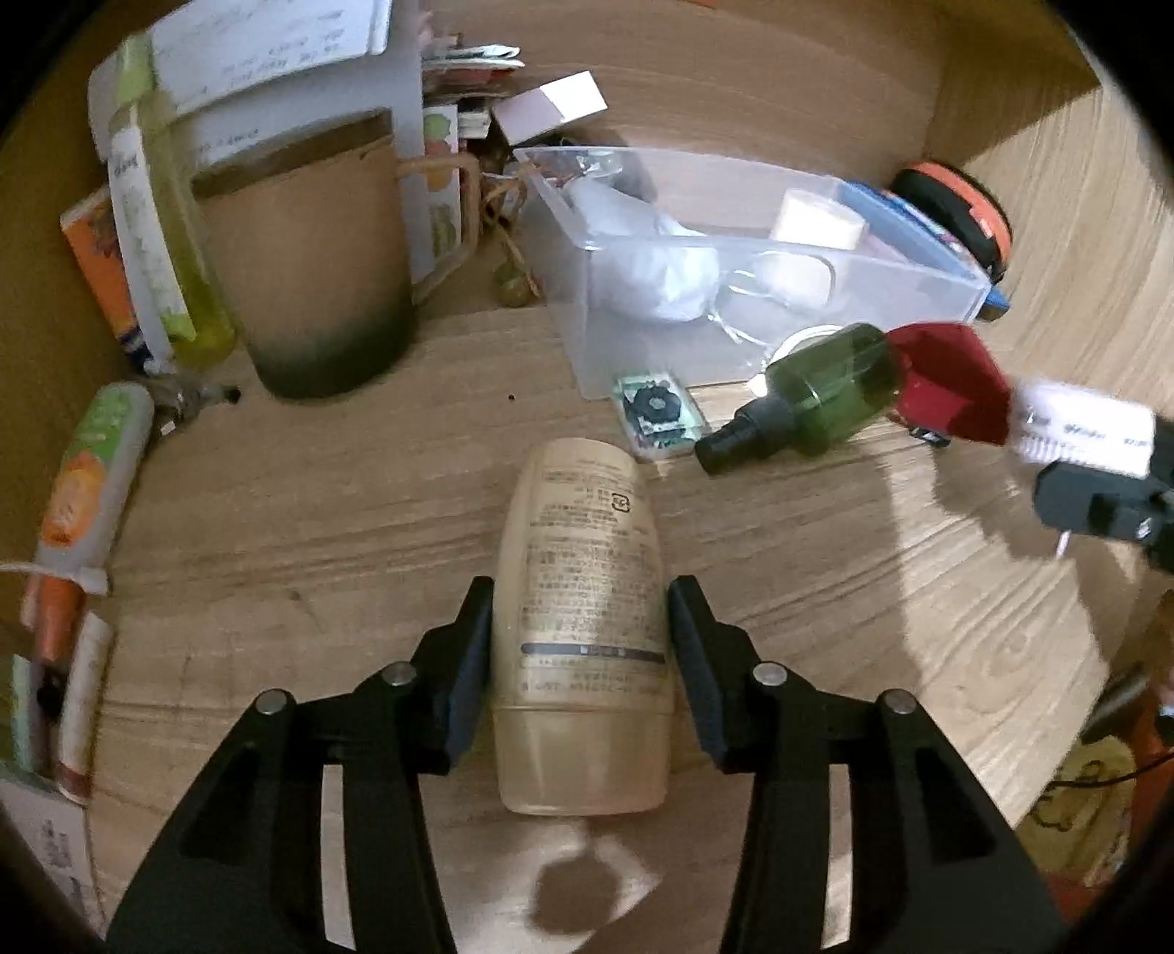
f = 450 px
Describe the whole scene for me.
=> A wooden shelf holds a mix of household items, including a brown mug, a see-through plastic container with things inside, and a dark green bottle lying on its side. In front, a black two-fingered gripper has a cream-coloured bottle between its jaws. Tubes and other small items sit along the left side.
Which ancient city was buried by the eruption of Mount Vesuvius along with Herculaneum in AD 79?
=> Pompeii
What's the minimum gripper opening that fits around the cream lotion bottle at x=580, y=580? [cm]
=> 4 centimetres
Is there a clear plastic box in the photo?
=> Yes, there is a clear plastic box towards the back.
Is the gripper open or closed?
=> Partly open, with a bottle between its jaws
